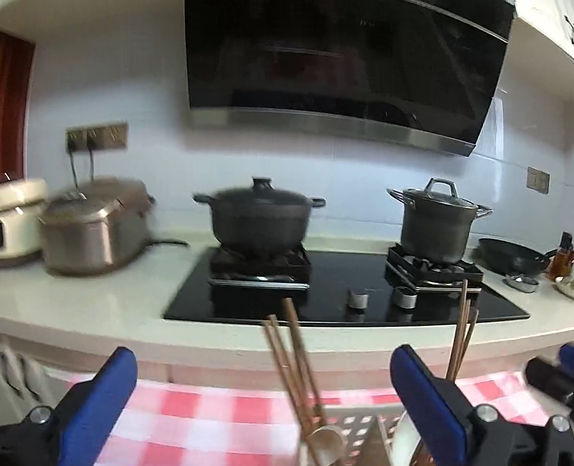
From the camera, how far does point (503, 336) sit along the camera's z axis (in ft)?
1.521

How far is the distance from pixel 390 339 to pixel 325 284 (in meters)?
0.231

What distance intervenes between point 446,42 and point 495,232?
77.3cm

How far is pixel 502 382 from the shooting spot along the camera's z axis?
1.492ft

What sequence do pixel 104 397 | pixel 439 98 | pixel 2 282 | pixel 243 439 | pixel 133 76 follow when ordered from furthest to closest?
pixel 133 76 → pixel 439 98 → pixel 2 282 → pixel 243 439 → pixel 104 397

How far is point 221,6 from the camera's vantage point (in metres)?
0.596

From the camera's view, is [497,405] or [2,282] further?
[2,282]

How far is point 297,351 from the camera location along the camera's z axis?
247 millimetres

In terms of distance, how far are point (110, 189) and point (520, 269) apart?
1236 mm

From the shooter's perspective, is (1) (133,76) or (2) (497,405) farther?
(1) (133,76)

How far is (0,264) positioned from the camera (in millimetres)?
576

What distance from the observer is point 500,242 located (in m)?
0.984

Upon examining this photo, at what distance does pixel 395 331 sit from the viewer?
490 millimetres

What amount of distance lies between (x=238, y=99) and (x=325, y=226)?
484 mm

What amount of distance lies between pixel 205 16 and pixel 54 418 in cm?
82.4

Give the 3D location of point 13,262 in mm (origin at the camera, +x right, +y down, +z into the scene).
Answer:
(-740, 58, 592)

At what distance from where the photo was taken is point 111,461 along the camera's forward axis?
0.856ft

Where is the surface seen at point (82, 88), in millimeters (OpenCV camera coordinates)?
(-707, -541, 835)

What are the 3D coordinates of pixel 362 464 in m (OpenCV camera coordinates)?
(0.082, 0.230, 0.241)

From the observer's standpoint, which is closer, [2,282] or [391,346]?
[391,346]

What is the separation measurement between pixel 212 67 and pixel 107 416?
81.9cm

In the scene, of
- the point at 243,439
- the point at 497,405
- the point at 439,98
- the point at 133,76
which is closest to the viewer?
the point at 243,439

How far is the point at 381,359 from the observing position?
17.03 inches
